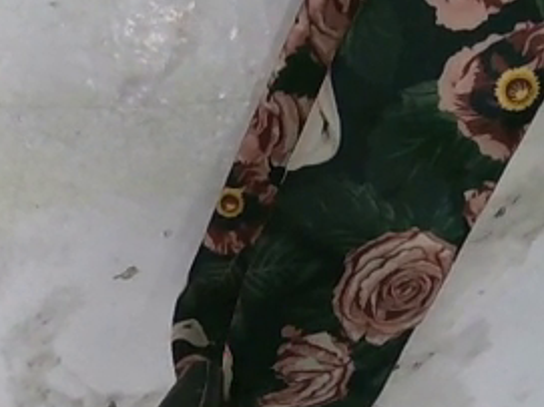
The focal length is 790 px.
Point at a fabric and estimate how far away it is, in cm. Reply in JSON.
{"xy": [444, 15], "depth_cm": 12.0}
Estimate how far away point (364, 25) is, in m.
0.124
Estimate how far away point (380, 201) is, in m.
0.131
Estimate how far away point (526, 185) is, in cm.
15.6
